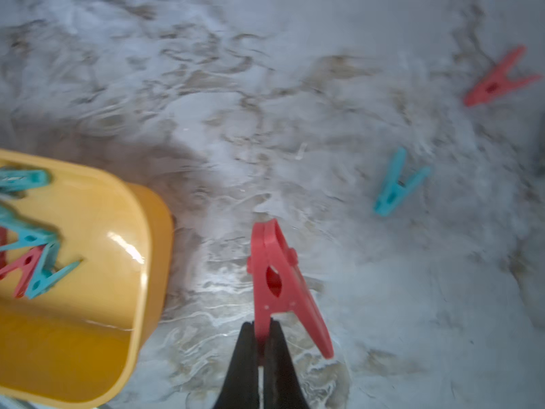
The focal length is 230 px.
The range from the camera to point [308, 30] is 20.6 centimeters.
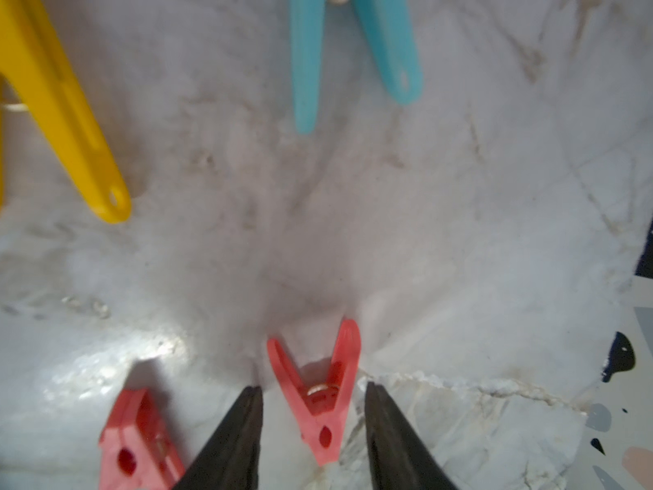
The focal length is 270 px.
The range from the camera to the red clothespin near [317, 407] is 9.7 centimeters.
